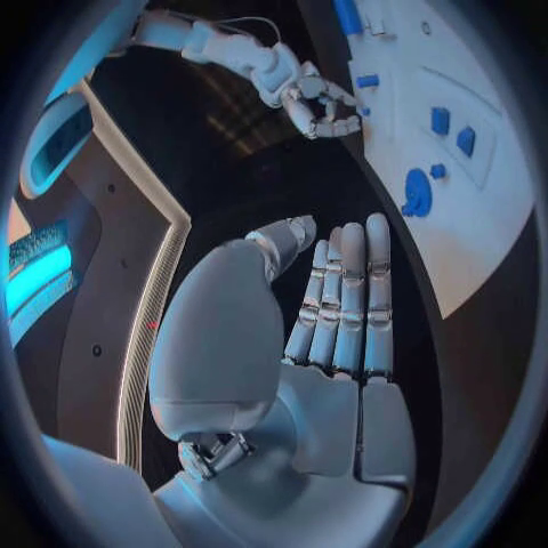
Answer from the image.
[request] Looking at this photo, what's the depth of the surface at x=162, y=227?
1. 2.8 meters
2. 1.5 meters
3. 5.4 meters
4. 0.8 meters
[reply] 2
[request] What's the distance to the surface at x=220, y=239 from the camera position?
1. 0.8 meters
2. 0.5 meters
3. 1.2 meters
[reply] 3
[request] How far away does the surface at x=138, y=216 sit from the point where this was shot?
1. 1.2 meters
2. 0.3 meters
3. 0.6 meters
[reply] 1
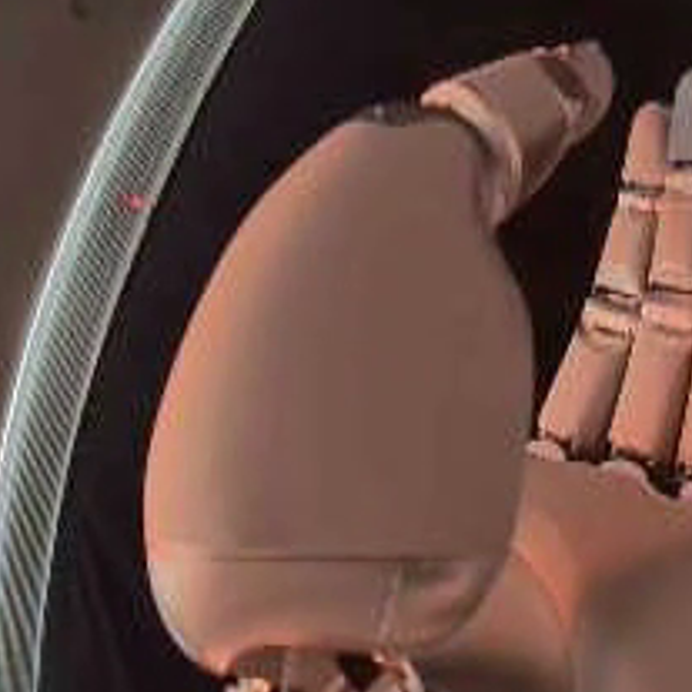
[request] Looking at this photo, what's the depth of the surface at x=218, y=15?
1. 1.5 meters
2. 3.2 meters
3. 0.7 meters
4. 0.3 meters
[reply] 1
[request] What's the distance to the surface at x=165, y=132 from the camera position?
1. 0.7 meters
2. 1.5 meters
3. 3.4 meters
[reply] 2
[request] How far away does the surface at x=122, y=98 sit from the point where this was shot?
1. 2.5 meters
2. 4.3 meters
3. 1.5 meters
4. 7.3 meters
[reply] 3
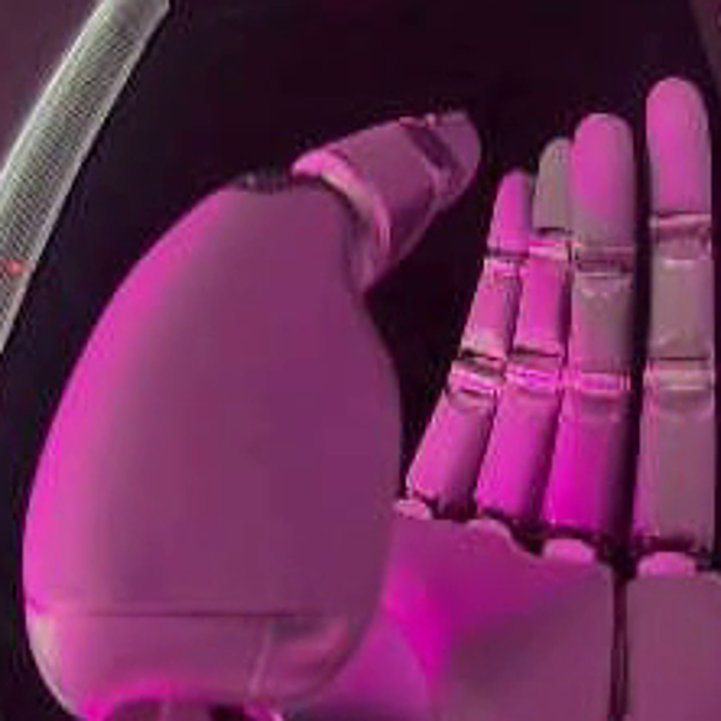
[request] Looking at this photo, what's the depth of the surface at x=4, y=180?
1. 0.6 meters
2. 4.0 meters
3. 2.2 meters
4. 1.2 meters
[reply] 4
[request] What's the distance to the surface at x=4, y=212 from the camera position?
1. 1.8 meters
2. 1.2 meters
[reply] 2
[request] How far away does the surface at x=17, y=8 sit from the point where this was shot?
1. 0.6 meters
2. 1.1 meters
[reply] 2
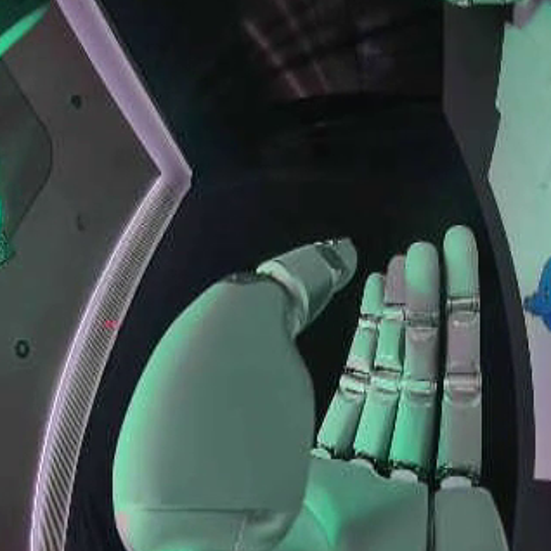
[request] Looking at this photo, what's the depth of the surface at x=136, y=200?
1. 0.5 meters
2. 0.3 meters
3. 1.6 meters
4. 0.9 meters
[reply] 3
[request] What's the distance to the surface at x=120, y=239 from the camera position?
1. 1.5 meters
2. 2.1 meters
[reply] 1
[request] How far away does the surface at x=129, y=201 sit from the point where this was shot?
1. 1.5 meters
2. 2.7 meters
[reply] 1
